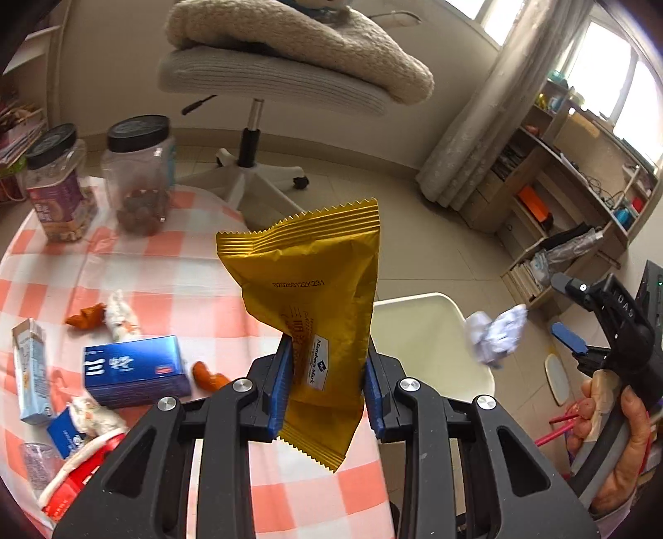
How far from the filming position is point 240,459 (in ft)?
0.16

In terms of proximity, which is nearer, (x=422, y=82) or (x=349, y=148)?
(x=422, y=82)

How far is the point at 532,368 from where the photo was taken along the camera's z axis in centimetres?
80.1

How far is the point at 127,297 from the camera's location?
0.25 metres

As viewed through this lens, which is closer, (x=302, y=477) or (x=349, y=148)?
(x=302, y=477)

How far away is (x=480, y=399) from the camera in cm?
6.4

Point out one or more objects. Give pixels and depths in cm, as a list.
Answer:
- yellow wrapper (315, 299): 9.6 cm

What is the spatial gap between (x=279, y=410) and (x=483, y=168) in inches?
58.41

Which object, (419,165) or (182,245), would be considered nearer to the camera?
(182,245)

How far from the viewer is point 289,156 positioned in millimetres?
1146

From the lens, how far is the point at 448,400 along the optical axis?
72mm

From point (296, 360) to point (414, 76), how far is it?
0.56m

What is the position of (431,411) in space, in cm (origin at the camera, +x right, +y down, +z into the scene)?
(3.1, 4.1, 6.3)

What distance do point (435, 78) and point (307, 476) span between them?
1515 mm

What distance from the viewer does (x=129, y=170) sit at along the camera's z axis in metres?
0.23

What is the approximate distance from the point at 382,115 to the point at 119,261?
54.0cm

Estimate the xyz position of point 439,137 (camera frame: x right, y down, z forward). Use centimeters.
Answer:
(65.5, -79.5, 123.0)

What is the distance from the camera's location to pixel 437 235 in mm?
1141
